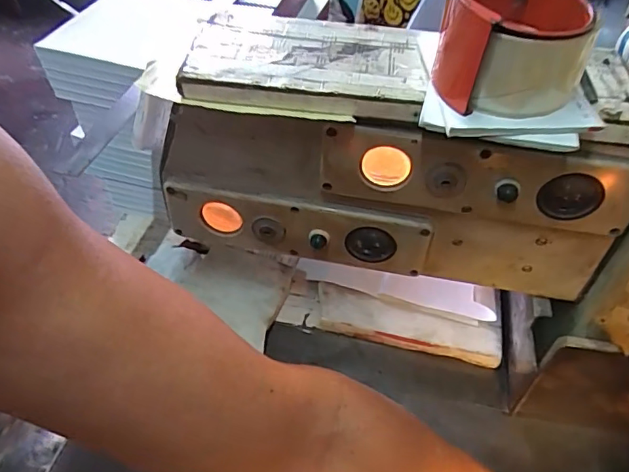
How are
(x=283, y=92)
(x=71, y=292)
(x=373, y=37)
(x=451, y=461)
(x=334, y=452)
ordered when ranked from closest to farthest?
1. (x=71, y=292)
2. (x=334, y=452)
3. (x=451, y=461)
4. (x=283, y=92)
5. (x=373, y=37)

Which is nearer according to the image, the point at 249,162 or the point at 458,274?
the point at 249,162

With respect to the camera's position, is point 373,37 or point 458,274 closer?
point 373,37

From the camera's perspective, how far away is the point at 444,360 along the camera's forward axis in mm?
532

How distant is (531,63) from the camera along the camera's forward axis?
11.41 inches

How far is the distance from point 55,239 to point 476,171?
284mm

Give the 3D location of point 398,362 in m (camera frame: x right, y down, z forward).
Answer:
(0.087, 0.130, 0.529)

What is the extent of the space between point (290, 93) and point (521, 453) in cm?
38.2

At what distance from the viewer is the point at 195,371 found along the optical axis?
222 mm

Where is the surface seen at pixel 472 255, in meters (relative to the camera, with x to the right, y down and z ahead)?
(0.139, 0.017, 0.450)

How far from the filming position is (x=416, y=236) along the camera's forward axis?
0.430 m

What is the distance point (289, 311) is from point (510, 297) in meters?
0.235

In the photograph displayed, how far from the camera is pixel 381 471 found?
284 mm

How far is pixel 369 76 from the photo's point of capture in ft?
1.162

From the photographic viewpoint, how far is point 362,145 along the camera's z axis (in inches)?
14.76

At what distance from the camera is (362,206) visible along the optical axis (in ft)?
1.396

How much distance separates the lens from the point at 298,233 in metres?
0.454

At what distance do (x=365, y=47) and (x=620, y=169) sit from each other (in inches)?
7.81

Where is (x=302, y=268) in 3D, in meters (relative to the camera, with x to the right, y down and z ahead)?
(-0.014, 0.037, 0.592)

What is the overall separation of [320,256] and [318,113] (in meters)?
0.155

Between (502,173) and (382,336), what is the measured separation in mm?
236

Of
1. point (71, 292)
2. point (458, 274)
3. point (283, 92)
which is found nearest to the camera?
point (71, 292)

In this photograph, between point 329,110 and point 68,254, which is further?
point 329,110
